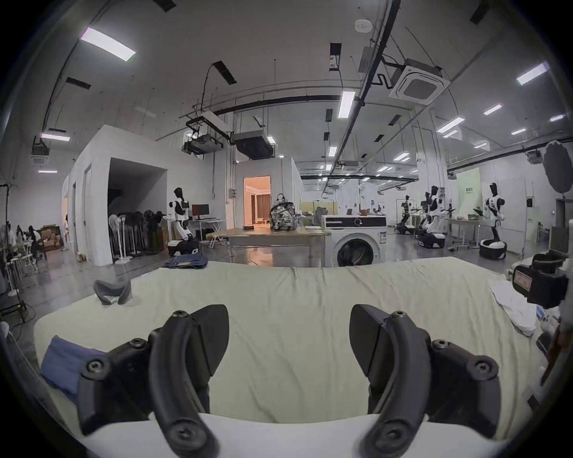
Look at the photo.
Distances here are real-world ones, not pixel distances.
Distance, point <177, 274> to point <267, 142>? 5585 millimeters.
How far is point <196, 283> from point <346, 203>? 7528 millimeters.
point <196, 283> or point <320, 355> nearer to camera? Point <320, 355>.
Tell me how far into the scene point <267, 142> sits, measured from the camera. 5320 millimeters.
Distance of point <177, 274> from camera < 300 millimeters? No.
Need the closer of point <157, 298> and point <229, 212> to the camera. Point <157, 298>.
